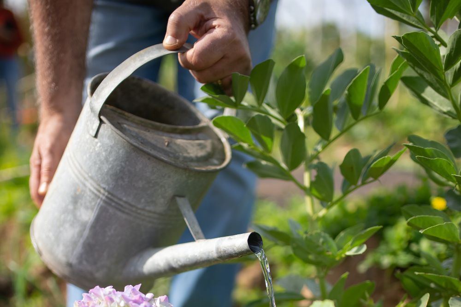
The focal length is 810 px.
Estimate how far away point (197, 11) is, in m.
1.08
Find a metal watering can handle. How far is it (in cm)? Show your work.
Location: (122, 76)
Edge pixels: (89, 127), (186, 43)
Apparent size = √((186 - 89)² + (127 - 43)²) = 128 px
Physical size ≈ 17.4 cm
Depth = focal length × physical size / apparent size = 810 × 17.4 / 128 = 110.1 cm
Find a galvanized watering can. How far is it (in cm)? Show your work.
Location: (133, 186)
Edge pixels: (108, 284), (167, 50)
Apparent size = √((167 - 108)² + (284 - 50)²) = 241 px
Physical size ≈ 34.0 cm
Depth = focal length × physical size / apparent size = 810 × 34.0 / 241 = 114.3 cm
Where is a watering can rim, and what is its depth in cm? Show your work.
Location: (127, 74)
Edge pixels: (103, 72), (226, 165)
Apparent size = √((226 - 103)² + (165 - 72)²) = 154 px
Physical size ≈ 20.9 cm
Depth = focal length × physical size / apparent size = 810 × 20.9 / 154 = 109.9 cm
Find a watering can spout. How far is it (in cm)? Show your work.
Location: (191, 255)
Edge pixels: (123, 272), (262, 240)
Apparent size = √((262 - 123)² + (272 - 240)²) = 143 px
Physical size ≈ 18.8 cm
Depth = focal length × physical size / apparent size = 810 × 18.8 / 143 = 106.5 cm
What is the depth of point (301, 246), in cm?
107.8
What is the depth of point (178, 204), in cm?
111.1
